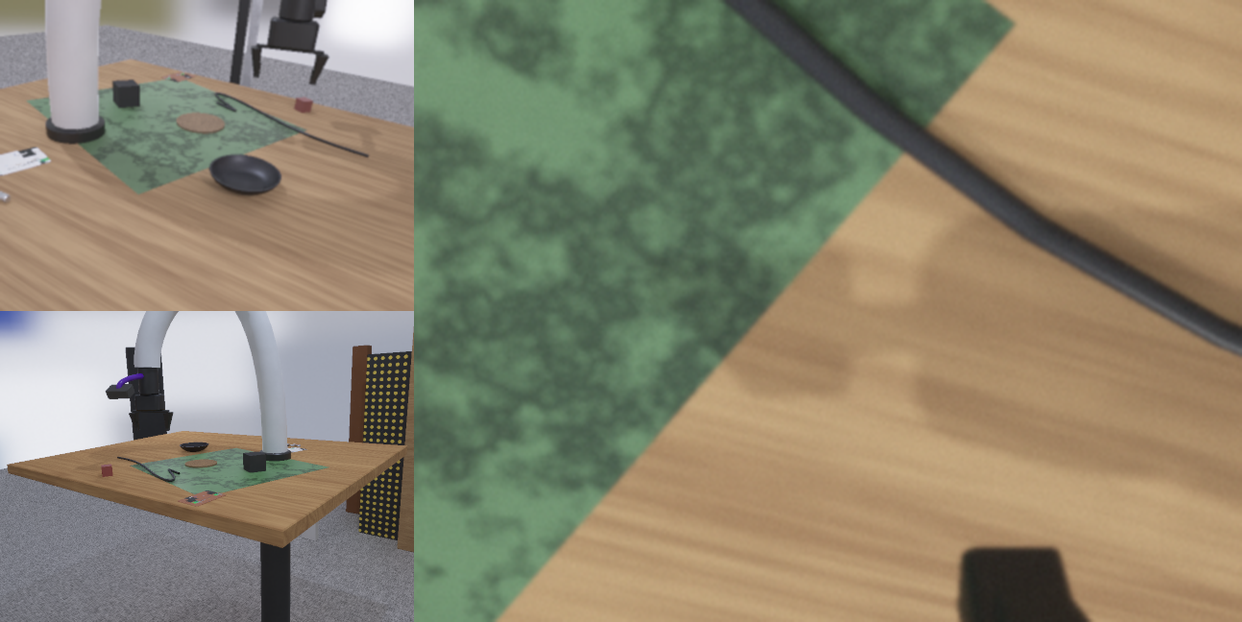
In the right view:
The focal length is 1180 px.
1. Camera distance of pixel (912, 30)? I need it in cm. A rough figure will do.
20cm.
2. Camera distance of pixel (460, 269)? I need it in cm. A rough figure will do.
22cm.
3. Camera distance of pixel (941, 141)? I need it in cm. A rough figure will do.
21cm.
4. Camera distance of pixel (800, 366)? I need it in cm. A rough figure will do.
24cm.
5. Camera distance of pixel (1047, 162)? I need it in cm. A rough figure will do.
21cm.
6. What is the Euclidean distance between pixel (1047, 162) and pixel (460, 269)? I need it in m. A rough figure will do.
0.11m.
